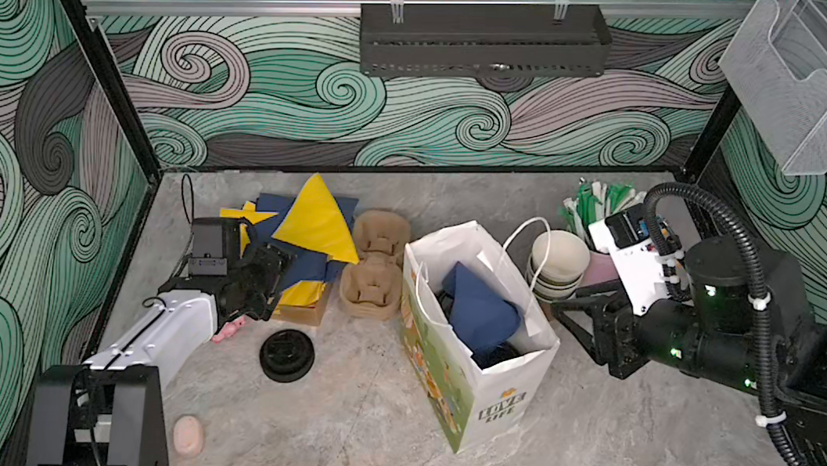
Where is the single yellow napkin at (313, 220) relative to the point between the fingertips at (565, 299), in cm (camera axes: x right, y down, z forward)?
-33.5, -8.1, 45.4
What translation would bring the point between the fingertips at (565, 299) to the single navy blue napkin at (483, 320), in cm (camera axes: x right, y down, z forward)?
-6.2, 5.3, 16.9
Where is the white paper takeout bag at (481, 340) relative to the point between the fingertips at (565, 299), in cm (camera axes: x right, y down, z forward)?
-6.6, 7.7, 15.5
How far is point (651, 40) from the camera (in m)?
1.039
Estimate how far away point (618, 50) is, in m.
1.046
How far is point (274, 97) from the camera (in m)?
1.149
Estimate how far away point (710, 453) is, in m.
0.852
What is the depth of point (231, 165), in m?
1.294
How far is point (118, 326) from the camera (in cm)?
99.6
